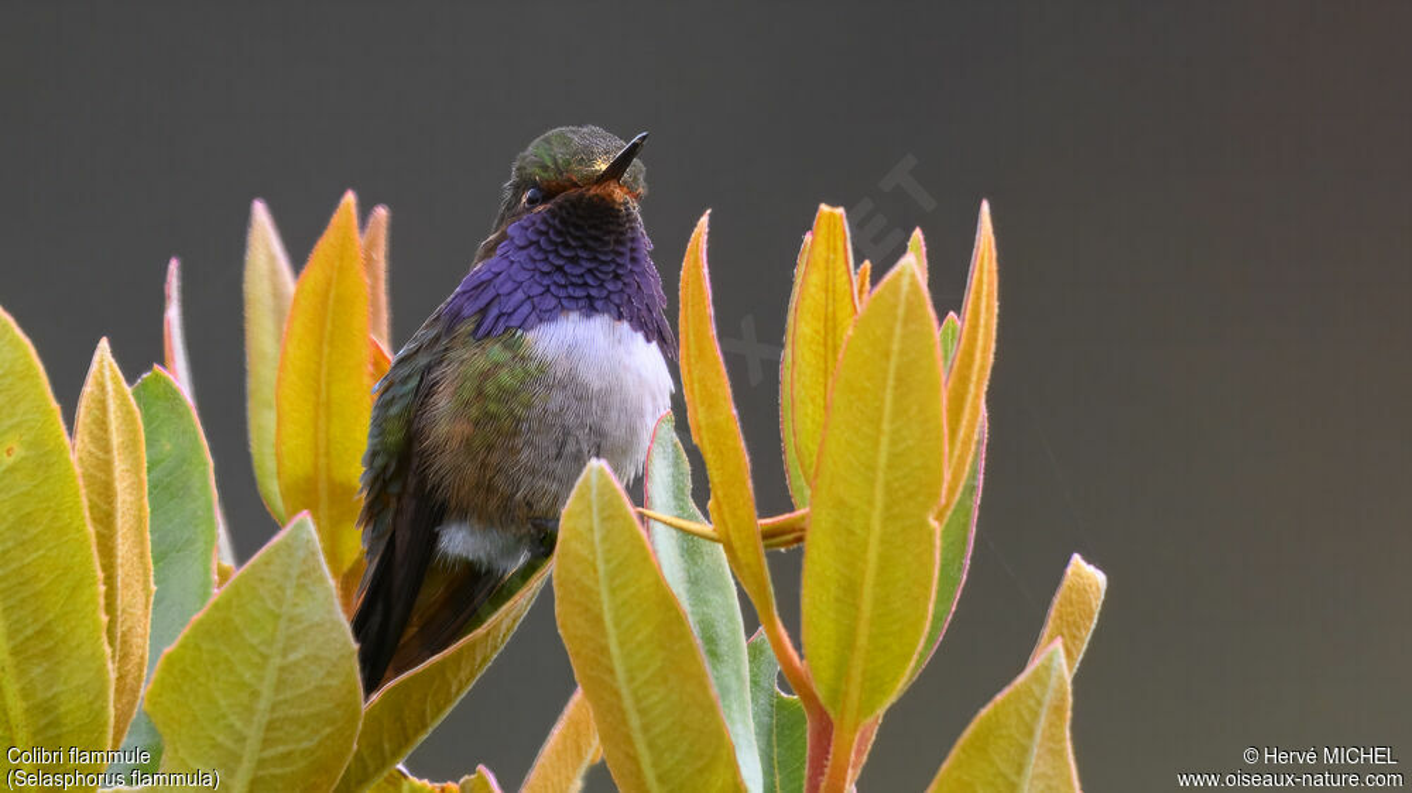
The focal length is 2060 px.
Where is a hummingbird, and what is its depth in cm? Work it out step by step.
Pixel: (510, 397)
Edge pixels: (370, 693), (641, 134)
Apparent size = √((641 − 370)² + (693 − 134)²) = 621 px
True size ≈ 6.4 cm
Depth = focal length × true size ÷ apparent size = 2060 × 6.4 ÷ 621 = 21.2 cm
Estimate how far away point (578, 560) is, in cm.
14.4
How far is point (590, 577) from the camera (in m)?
0.144
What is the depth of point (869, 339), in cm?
14.1
